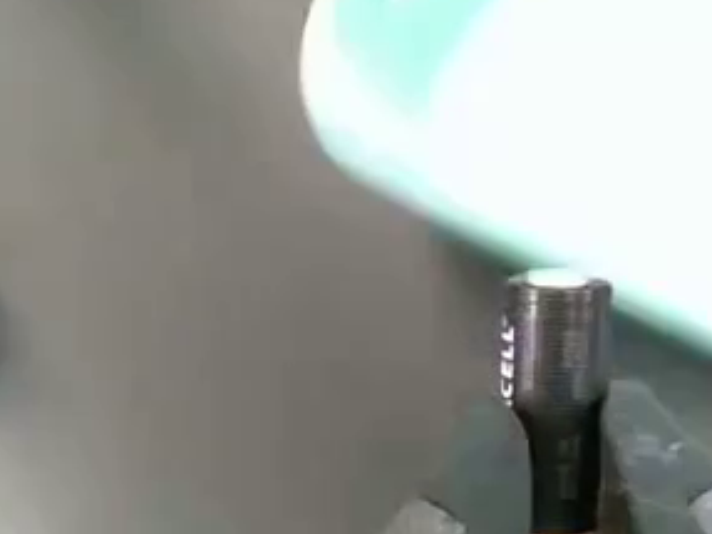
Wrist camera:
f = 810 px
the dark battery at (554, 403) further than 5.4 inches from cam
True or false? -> False
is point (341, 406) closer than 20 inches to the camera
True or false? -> True
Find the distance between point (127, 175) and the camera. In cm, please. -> 31.4 centimeters
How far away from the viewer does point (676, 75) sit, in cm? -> 25.0 centimeters
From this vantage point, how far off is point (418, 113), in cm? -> 25.1 centimeters
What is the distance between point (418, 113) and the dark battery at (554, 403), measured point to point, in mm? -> 171 millimeters
